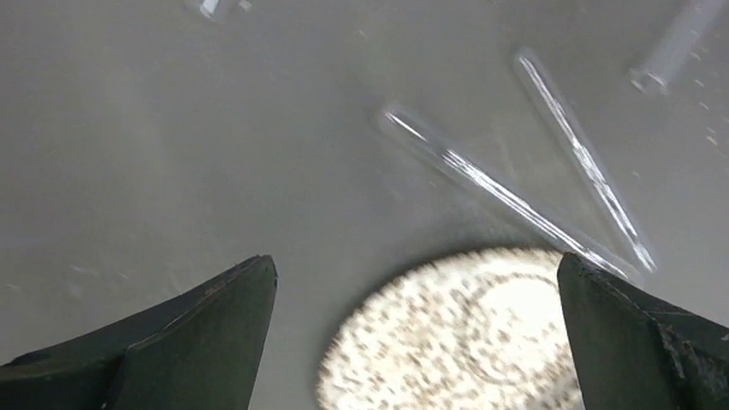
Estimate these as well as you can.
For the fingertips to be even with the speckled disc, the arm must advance 3 cm.
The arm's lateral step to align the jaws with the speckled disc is 2 cm right.
